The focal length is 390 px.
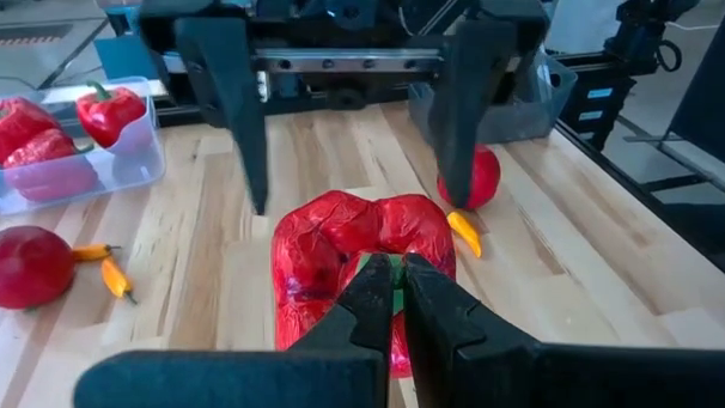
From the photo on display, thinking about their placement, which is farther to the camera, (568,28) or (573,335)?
(568,28)

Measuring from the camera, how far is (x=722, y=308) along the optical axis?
1.051ft

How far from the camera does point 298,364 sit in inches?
1.36

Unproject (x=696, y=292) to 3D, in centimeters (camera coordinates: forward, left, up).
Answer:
(33.2, -29.0, -7.7)

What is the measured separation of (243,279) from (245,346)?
0.223ft

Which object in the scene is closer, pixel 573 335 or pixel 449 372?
pixel 449 372

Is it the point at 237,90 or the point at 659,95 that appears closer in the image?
the point at 237,90

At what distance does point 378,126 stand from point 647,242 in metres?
0.349

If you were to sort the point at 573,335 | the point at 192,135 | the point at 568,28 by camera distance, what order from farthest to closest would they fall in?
the point at 568,28 → the point at 192,135 → the point at 573,335

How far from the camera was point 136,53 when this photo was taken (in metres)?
1.346

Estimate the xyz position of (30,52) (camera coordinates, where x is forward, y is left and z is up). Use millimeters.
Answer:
(3187, 2751, 1258)

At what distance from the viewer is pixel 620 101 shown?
706 millimetres

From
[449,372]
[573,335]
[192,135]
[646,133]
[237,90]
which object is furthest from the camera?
[646,133]

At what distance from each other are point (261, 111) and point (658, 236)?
41.4cm

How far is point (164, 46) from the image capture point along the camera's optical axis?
0.173 meters

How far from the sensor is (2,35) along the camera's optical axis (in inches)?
137.97

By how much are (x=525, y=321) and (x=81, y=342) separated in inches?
14.09

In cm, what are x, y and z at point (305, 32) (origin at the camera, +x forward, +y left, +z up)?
(17.7, 2.6, 7.8)

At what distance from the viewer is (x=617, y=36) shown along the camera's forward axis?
69.2 centimetres

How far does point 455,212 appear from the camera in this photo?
1.369ft

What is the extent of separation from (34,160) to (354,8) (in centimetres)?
41.0

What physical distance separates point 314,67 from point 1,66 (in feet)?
13.219

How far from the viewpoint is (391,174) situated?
0.471m
